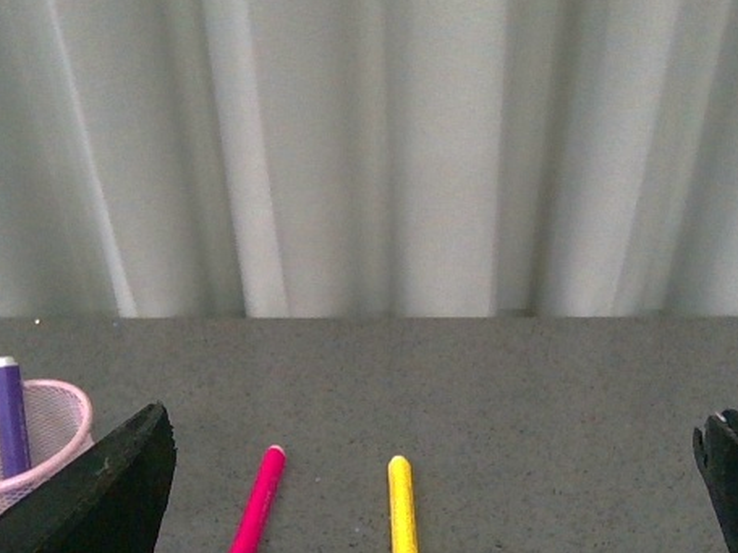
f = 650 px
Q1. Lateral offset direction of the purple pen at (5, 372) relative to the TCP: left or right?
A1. Looks like left.

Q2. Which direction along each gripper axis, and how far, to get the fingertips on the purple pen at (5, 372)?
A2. You'd move 22.5 cm to the left, 16.4 cm down and 22.2 cm forward.

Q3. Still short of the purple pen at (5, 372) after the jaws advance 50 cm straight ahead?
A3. No

